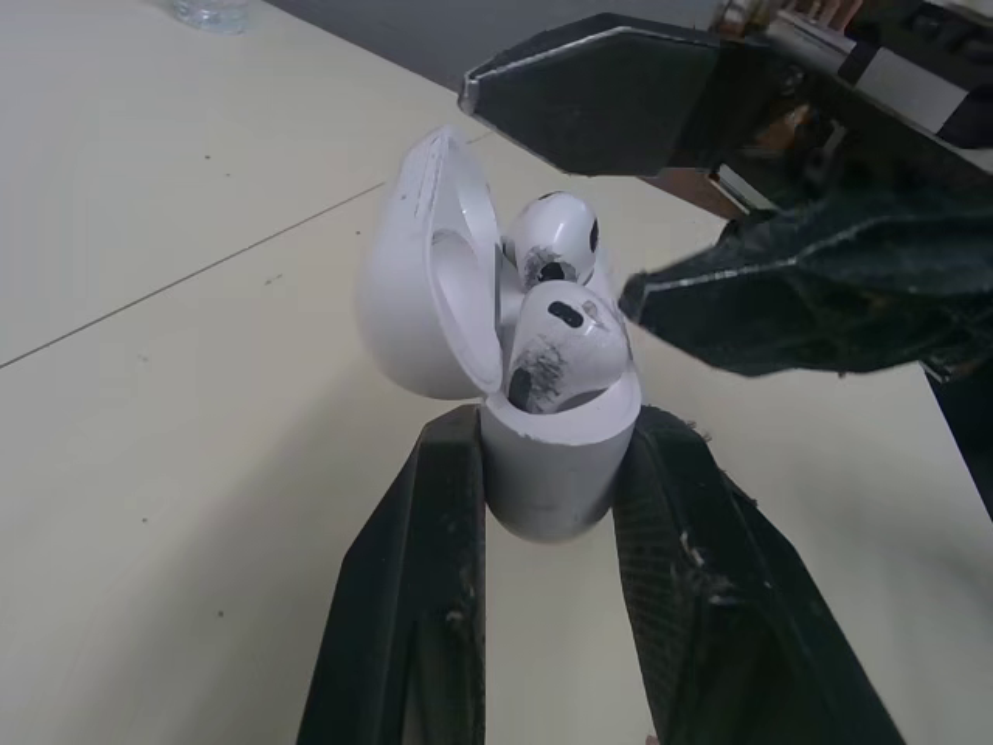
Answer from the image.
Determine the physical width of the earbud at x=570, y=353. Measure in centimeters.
1.4 centimeters
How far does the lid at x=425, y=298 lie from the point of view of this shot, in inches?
About 2.6 inches from the camera.
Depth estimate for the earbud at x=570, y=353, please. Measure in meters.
About 0.071 meters.
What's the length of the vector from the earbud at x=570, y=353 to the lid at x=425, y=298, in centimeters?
approx 1.8 centimeters
